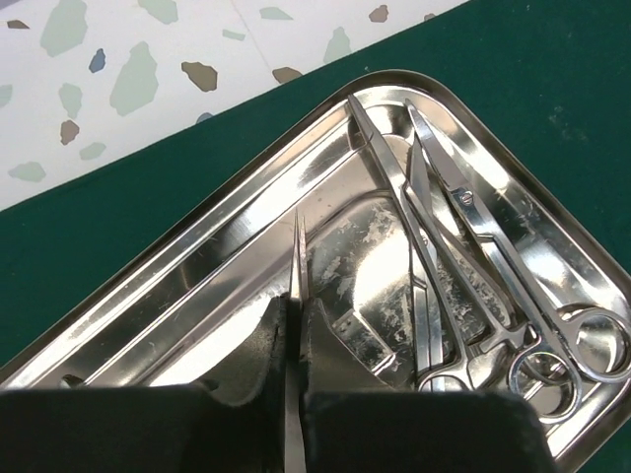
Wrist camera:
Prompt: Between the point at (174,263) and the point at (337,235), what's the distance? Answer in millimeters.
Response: 68 millimeters

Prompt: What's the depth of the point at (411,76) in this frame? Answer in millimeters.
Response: 161 millimeters

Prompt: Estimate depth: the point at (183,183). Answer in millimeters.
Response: 163 millimeters

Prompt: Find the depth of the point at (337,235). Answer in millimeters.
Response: 159 millimeters

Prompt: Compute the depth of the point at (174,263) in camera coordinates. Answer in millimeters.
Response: 157 millimeters

